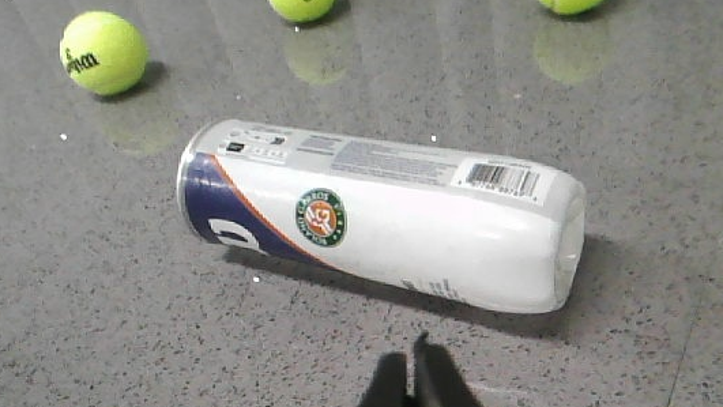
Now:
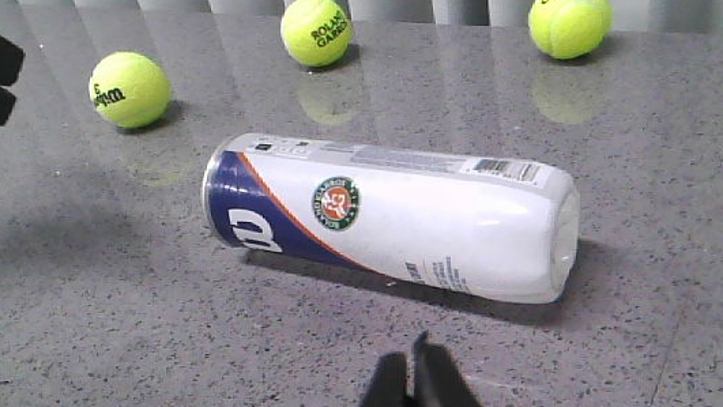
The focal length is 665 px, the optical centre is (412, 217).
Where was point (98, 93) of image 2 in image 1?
[70, 58]
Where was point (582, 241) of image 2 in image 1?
[588, 234]
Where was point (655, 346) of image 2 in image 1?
[668, 352]
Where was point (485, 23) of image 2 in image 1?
out of view
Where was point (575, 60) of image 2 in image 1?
[579, 16]
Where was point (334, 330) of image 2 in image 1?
[329, 331]
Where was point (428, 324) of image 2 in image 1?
[428, 325]
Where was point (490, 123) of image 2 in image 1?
[489, 90]
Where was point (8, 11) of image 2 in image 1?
out of view
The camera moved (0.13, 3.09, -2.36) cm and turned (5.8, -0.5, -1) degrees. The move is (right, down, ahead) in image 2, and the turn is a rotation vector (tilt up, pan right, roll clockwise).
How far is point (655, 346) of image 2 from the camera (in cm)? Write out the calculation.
In image 1: (668, 352)
Lens distortion: small
Corrected for the turn = (668, 352) rotated by (-5.8, 0.5, 1) degrees = (679, 429)
Shift in y = 429 - 346 = 83 px
Pixels from centre = 429 - 217 = 212 px
Depth = (focal length × move down - pixels from centre × move ahead) / shift = (665 × 3.09 - 212 × (-2.36)) / 83 = (2054.85 - (-500.32)) / 83 = 2555.17 / 83 = 30.8 cm
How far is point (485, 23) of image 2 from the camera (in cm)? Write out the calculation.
In image 1: out of view, so can't triangulate
Depth by eye ≈ 72.9 cm
